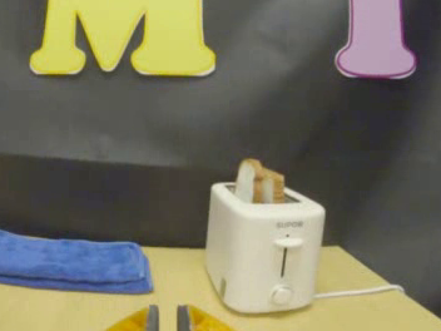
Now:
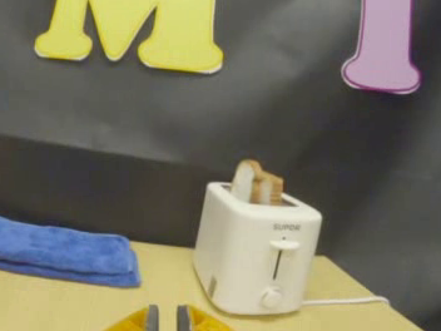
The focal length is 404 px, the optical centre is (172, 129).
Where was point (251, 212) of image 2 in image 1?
[253, 212]
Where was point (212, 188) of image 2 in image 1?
[216, 190]
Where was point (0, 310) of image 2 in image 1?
[19, 324]
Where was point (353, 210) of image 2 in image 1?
[361, 199]
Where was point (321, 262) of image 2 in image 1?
[333, 254]
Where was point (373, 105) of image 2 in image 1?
[371, 93]
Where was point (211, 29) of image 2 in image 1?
[200, 31]
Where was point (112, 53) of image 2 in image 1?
[105, 64]
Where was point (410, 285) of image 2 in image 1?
[425, 270]
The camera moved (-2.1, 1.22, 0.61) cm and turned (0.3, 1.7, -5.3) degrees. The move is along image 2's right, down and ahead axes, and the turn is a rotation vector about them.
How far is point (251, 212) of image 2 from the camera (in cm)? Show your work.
Match in image 1: (253, 212)
Lens distortion: too large to triangulate
Depth by eye ≈ 45.0 cm
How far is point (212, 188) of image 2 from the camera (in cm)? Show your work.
Match in image 1: (216, 190)
Lens distortion: too large to triangulate
Depth by eye ≈ 60.0 cm
